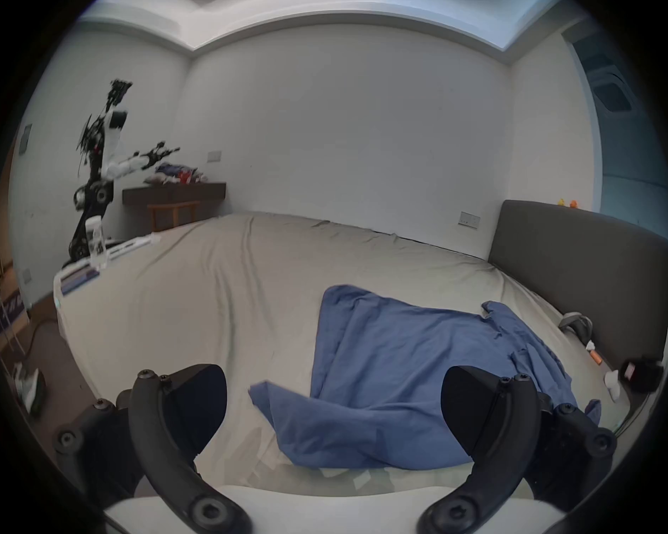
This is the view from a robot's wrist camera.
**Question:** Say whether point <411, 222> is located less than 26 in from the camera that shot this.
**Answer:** Nope

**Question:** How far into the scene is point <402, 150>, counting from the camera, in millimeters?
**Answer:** About 1186 mm

